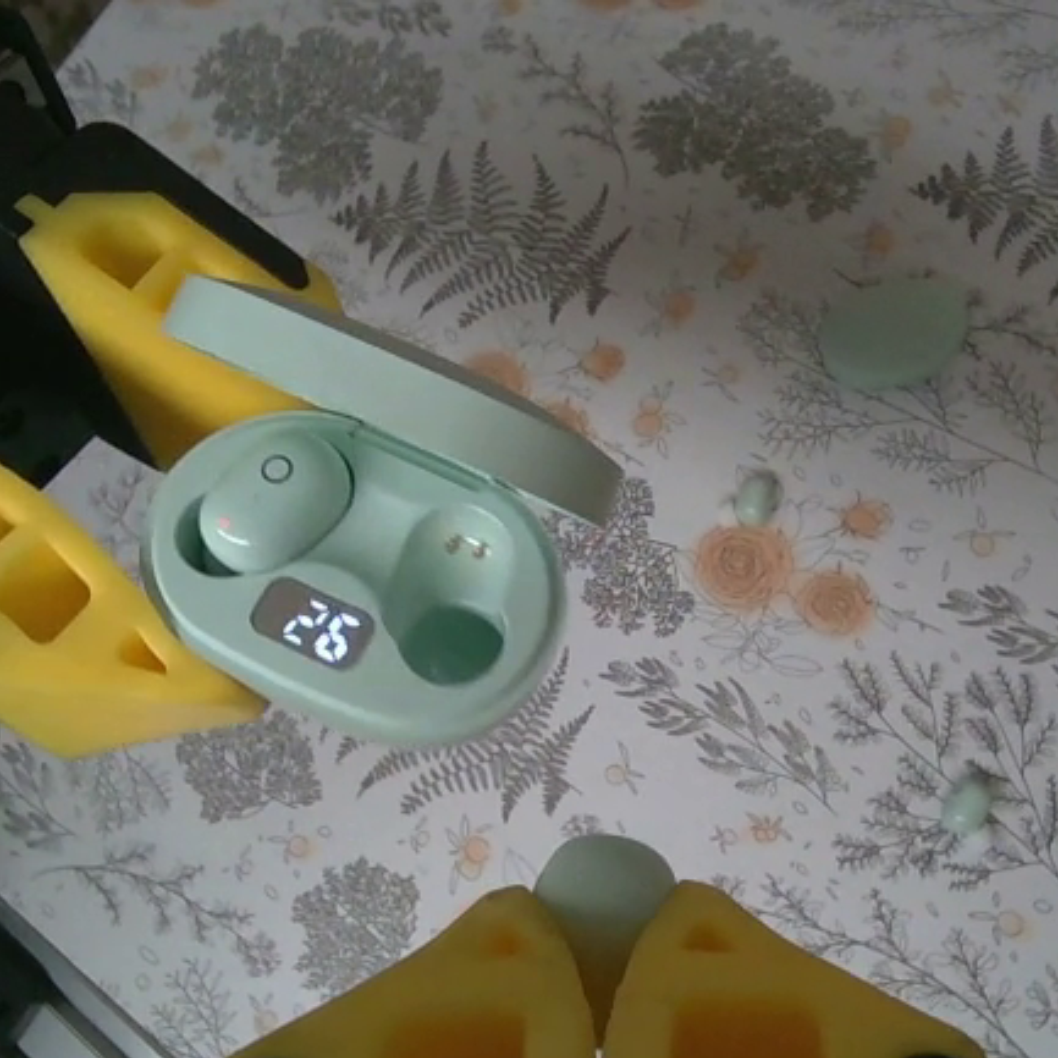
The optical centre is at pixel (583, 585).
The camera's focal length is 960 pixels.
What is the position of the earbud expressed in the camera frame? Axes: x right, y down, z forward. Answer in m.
(-0.040, -0.011, 0.124)

